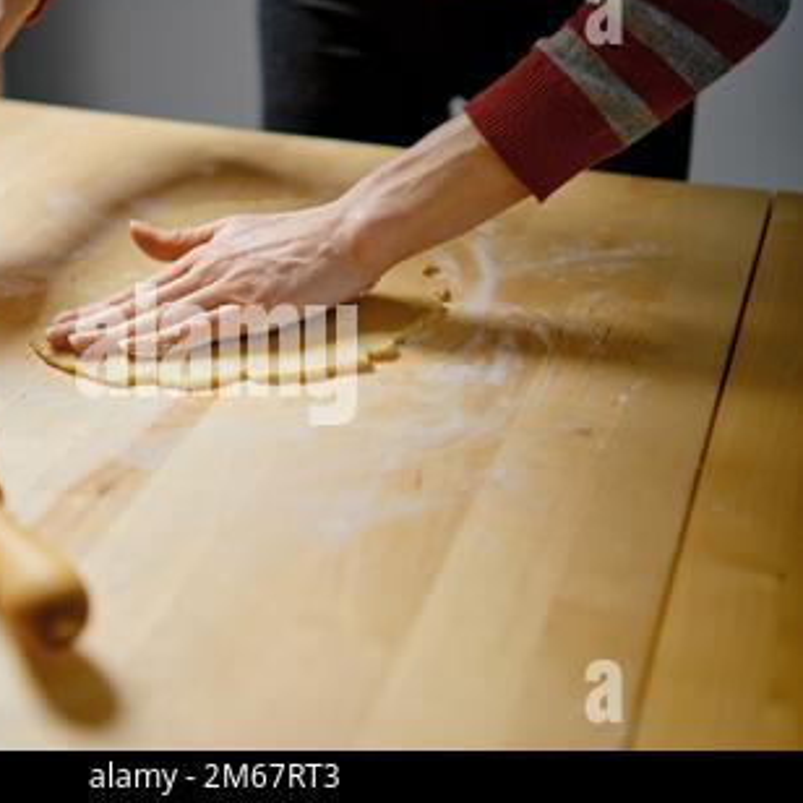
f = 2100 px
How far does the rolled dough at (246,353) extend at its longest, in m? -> 0.24 m
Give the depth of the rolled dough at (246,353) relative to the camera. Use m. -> 1.25 m
